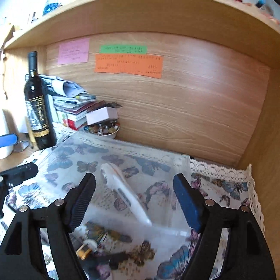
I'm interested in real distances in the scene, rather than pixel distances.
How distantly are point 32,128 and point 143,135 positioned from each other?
34.0 cm

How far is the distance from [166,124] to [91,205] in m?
0.291

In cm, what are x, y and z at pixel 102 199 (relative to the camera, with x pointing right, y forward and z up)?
(-7.1, 22.6, -11.3)

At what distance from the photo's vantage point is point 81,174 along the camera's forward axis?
27.0 cm

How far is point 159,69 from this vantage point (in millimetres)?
314

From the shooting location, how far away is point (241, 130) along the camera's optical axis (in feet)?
1.022

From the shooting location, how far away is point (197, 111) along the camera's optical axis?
1.107 feet

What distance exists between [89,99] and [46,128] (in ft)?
0.502

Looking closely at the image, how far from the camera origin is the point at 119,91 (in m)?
0.377

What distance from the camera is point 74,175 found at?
262 millimetres

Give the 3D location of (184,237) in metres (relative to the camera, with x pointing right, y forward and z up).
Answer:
(0.078, 0.173, -0.166)

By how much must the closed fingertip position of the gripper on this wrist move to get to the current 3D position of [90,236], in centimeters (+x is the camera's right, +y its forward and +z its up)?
(-7.1, 3.1, -11.4)

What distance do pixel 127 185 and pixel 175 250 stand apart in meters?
0.146

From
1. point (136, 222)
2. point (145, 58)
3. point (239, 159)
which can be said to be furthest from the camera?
point (239, 159)

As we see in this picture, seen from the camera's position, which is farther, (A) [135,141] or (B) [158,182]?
(A) [135,141]

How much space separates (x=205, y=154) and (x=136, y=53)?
361 mm

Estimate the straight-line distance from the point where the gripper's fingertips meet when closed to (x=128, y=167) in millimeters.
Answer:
185

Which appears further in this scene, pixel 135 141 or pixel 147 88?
pixel 135 141

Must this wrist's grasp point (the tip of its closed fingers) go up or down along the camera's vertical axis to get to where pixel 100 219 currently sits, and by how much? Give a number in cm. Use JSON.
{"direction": "down", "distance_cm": 9.6}

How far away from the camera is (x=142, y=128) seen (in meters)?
0.410

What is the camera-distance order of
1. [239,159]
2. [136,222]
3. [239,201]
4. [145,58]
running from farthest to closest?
1. [239,159]
2. [145,58]
3. [239,201]
4. [136,222]

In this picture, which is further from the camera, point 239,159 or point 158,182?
point 239,159

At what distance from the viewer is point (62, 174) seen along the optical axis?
257 mm

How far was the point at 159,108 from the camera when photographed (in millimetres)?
367

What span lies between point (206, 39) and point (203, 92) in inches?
5.75

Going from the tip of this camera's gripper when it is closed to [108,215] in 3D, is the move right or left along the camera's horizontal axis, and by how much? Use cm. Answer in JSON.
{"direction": "left", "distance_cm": 4.8}

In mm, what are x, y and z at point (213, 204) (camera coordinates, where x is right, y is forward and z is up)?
(47, 68, -41)
